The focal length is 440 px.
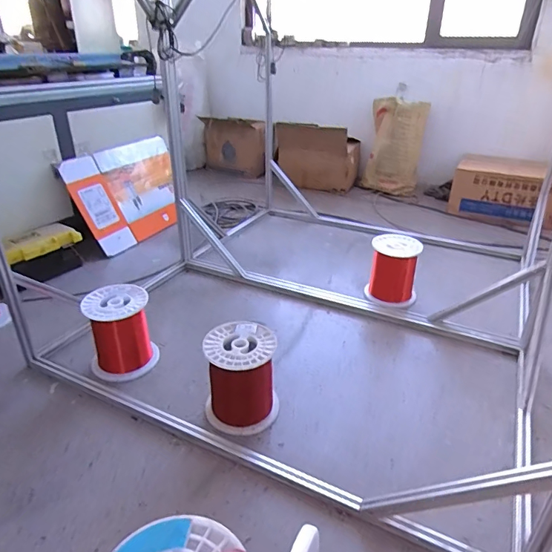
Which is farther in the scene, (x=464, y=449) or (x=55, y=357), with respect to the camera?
(x=55, y=357)

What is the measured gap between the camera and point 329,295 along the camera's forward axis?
1765 mm

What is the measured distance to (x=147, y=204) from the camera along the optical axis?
232.6 cm

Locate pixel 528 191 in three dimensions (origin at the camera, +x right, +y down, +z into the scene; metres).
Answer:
(1.380, -0.460, 2.377)

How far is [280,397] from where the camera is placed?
4.221 ft

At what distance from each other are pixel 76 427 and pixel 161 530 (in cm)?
82.1

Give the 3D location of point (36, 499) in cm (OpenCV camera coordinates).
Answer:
(-56.0, 52.3, 101.8)

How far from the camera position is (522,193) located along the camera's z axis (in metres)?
2.39

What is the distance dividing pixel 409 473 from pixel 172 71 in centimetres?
156.3

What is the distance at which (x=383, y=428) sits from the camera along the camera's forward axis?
1.23 meters

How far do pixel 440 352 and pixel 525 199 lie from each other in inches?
54.93

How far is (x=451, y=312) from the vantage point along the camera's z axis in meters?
1.62

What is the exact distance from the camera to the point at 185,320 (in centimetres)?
158.5

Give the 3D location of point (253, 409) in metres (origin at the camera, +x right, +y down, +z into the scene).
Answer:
(-0.061, 0.360, 1.177)

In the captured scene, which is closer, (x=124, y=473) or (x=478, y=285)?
(x=124, y=473)

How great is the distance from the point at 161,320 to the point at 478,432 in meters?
1.11

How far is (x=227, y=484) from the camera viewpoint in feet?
3.39

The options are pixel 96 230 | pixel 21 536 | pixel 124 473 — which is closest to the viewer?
pixel 21 536

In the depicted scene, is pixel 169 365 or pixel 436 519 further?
pixel 169 365

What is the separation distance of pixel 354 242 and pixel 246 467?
1461 millimetres

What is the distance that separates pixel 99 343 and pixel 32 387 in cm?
23.7

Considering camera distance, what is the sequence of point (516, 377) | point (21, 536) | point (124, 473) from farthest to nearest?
point (516, 377) → point (124, 473) → point (21, 536)

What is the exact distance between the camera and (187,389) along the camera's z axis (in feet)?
4.35
